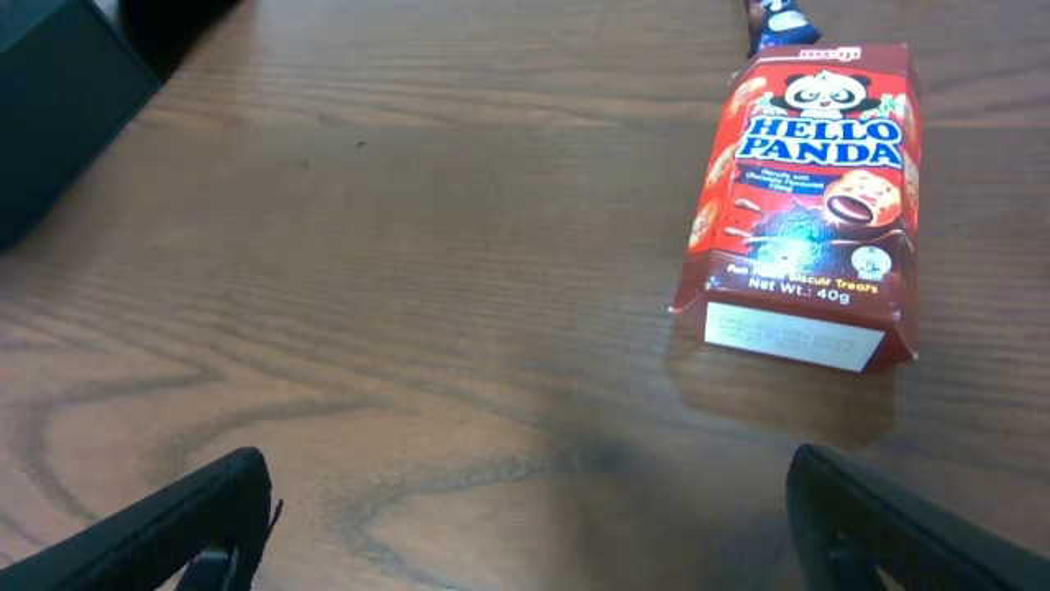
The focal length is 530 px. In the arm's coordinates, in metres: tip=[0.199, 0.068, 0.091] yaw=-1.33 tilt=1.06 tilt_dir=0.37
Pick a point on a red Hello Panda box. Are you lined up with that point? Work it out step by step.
Red Hello Panda box: at (796, 293)
Where the gripper would land if lowered straight down: (588, 573)
Error right in the picture ≈ 0.078 m
Error up in the picture ≈ 0.073 m
Picture right, in the arm's axes = (cos(yaw), sin(yaw)) = (cos(-1.33), sin(-1.33)) = (0.238, -0.971)
Picture up, in the arm's axes = (-sin(yaw), cos(yaw)) = (0.971, 0.238)
Move = error right · picture right + error up · picture up = 0.078 · (0.238, -0.971) + 0.073 · (0.971, 0.238) = (0.089, -0.058) m
Goal = tip + move = (0.199, 0.068) + (0.089, -0.058) = (0.288, 0.010) m
Distance to move = √(0.089² + (-0.058)²) = 0.106 m
Lined up (within 0.02 m)? 0.106 ≥ 0.02, so no
